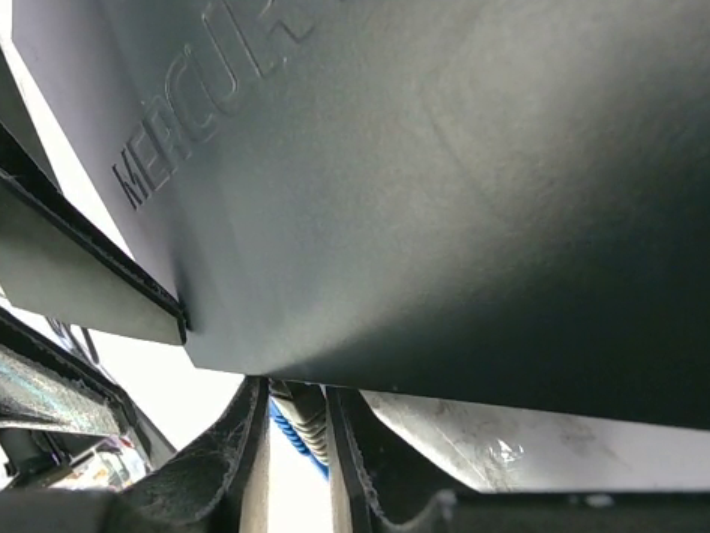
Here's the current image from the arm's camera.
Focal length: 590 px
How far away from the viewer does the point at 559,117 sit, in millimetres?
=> 43 millimetres
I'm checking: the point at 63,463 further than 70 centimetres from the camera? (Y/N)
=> N
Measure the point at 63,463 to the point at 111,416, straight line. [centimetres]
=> 53.6 centimetres
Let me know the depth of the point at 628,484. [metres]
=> 0.091 metres
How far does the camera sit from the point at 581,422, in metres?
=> 0.092 metres
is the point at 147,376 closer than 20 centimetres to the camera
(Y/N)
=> N
